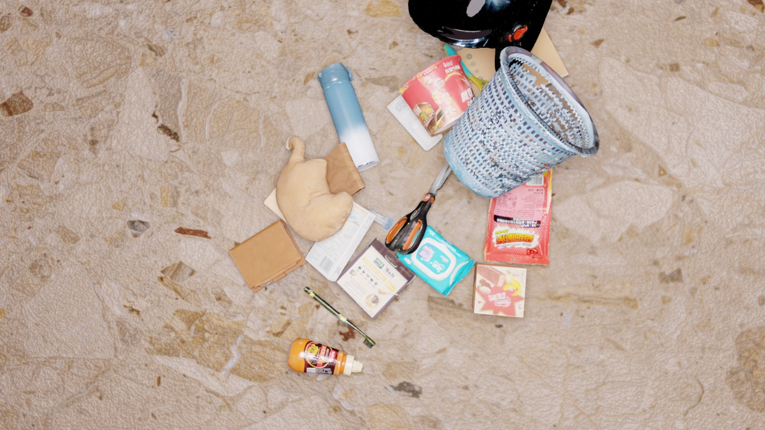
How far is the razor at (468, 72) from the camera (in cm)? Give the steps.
Edges: (444, 47), (484, 86)
Physical size across the view ≈ 11.1 cm
Apparent size = √((484 − 444)² + (86 − 47)²) = 56 px
Focal length ≈ 550 px
Depth = focal length × physical size / apparent size = 550 × 11.1 / 56 = 109.0 cm
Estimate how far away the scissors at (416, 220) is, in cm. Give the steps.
Edges: (451, 170), (386, 246)
Physical size across the view ≈ 20.0 cm
Apparent size = √((451 − 386)² + (246 − 170)²) = 100 px
Depth = focal length × physical size / apparent size = 550 × 20.0 / 100 = 110.0 cm
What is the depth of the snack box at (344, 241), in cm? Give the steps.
Edges: (363, 207), (319, 272)
Physical size across the view ≈ 15.8 cm
Apparent size = √((363 − 319)² + (272 − 207)²) = 78 px
Depth = focal length × physical size / apparent size = 550 × 15.8 / 78 = 111.4 cm
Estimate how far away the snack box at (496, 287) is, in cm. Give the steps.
Edges: (499, 265), (499, 315)
Physical size across the view ≈ 9.7 cm
Apparent size = 315 − 265 = 50 px
Depth = focal length × physical size / apparent size = 550 × 9.7 / 50 = 106.7 cm
